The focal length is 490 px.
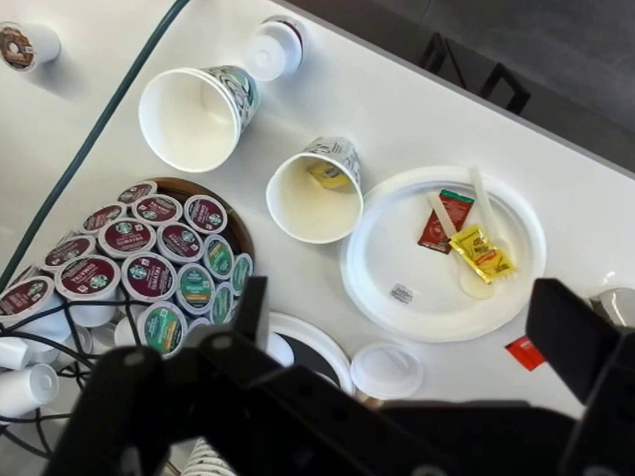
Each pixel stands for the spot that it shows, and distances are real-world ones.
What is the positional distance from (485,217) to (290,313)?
273mm

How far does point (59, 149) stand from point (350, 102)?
0.367 m

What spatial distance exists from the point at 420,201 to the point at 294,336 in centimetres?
23.1

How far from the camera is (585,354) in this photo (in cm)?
13.0

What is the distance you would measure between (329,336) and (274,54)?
37.6 centimetres

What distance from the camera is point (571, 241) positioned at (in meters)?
0.531

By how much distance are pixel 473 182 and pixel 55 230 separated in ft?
1.771

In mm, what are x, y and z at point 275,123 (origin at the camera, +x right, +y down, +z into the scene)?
(-46, -124, 528)

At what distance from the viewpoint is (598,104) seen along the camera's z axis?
1220 millimetres

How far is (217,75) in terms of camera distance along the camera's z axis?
421 millimetres

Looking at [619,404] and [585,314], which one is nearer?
[619,404]

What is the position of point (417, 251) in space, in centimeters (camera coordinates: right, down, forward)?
(11.5, 1.6, 56.7)

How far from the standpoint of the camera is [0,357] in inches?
15.69

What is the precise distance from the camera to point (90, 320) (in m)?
0.408

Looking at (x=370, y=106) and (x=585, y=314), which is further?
(x=370, y=106)

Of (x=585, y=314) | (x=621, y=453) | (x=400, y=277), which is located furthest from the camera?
(x=400, y=277)

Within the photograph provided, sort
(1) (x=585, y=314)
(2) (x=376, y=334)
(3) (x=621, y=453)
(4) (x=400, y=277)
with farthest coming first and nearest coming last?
(2) (x=376, y=334), (4) (x=400, y=277), (1) (x=585, y=314), (3) (x=621, y=453)

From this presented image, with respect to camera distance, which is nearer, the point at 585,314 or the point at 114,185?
the point at 585,314

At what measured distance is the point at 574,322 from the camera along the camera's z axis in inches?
5.31

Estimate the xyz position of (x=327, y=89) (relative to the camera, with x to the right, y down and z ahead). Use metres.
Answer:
(0.010, -0.153, 0.502)

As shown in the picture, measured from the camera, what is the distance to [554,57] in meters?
1.194

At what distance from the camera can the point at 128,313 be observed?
403 millimetres

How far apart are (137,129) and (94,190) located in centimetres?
11.3
